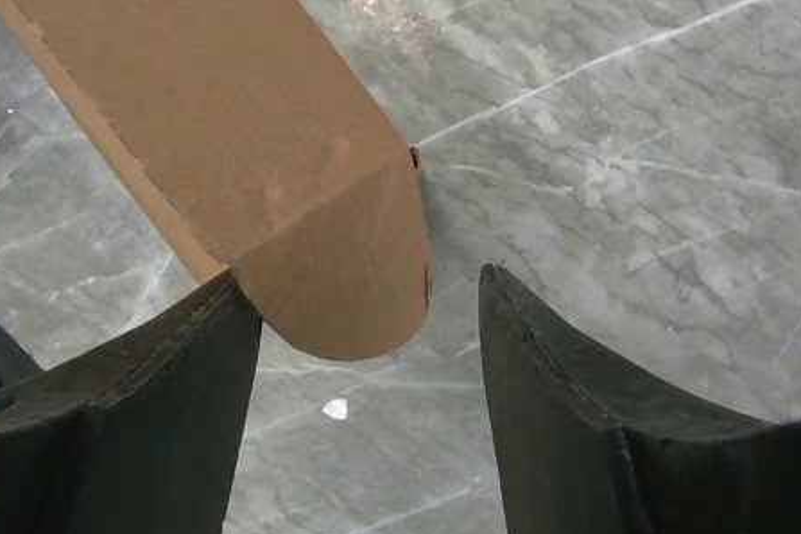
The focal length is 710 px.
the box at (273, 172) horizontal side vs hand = left
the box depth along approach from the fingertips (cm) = 1
